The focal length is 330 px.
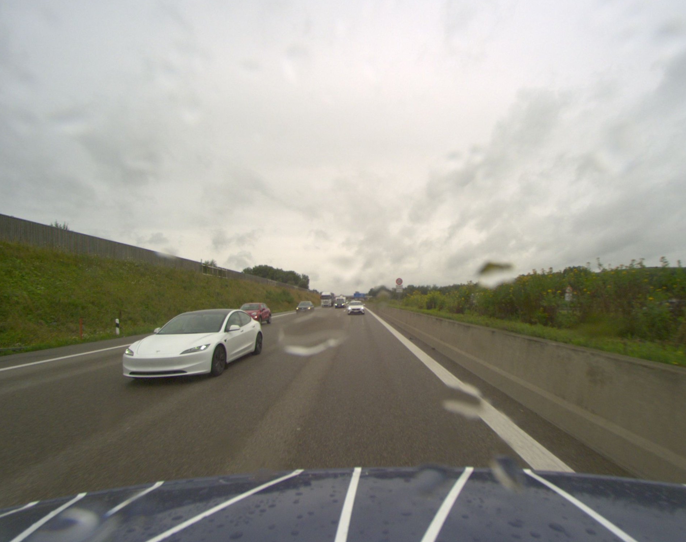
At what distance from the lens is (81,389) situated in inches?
270

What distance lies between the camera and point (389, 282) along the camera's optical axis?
37.4 m

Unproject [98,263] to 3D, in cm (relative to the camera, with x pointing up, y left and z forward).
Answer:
(56, 2152, 3053)

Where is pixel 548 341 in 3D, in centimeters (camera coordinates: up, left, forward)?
(-112, -329, 503)

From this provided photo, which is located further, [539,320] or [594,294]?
[539,320]

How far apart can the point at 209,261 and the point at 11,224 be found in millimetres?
36969

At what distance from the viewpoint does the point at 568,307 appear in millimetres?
6583

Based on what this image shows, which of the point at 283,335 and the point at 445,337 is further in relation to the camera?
the point at 283,335

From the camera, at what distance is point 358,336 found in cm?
1433

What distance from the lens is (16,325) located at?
16.7m

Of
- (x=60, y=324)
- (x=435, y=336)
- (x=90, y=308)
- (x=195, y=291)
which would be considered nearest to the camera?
(x=435, y=336)

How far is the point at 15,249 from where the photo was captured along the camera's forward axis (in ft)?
78.7

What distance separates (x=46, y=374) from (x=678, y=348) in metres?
13.0

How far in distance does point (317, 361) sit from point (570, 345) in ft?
20.1

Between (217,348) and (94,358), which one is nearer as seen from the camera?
(217,348)

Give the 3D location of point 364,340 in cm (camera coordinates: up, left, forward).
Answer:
(-285, -92, 1330)

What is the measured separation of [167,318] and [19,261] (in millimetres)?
9786

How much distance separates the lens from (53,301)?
2080cm

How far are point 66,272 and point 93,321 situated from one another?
7032 mm

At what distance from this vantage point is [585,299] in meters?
5.84

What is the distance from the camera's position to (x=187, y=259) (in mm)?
50778

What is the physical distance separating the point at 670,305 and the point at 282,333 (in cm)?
1538

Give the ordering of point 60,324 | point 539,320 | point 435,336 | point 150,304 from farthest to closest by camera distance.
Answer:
point 150,304 → point 60,324 → point 435,336 → point 539,320
